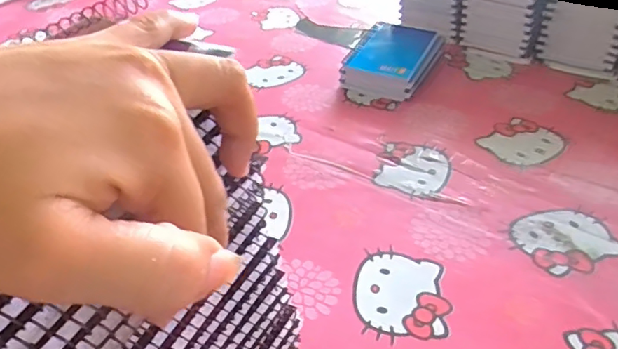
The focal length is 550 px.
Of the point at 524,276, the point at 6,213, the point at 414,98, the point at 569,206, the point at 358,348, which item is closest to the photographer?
the point at 6,213

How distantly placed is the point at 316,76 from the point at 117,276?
612 millimetres

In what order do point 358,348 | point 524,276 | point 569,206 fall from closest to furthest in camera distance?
point 358,348 < point 524,276 < point 569,206

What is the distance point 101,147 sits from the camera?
0.13 meters

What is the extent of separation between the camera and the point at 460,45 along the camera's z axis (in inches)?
30.02

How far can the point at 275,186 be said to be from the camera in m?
0.55

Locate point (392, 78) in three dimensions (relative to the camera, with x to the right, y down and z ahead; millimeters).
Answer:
(99, -113, 660)

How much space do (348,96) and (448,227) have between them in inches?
9.71

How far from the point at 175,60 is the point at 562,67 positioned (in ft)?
2.15

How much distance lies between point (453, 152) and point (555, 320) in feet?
0.69

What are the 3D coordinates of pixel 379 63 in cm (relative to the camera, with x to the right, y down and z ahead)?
(8.6, -13.5, 67.7)

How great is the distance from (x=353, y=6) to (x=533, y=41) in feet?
0.95

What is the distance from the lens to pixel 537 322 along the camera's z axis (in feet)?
1.35

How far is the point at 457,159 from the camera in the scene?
56.6 cm

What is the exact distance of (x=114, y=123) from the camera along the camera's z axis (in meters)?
0.14

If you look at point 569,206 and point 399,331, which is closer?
point 399,331

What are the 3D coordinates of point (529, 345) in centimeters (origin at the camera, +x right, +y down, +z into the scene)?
(15.7, 12.2, 39.9)

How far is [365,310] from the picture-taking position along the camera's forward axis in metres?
0.43

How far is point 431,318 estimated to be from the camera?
1.376 feet

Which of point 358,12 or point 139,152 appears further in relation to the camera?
point 358,12

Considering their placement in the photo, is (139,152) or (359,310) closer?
(139,152)

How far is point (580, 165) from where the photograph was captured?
55.2cm

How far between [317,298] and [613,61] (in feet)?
1.61
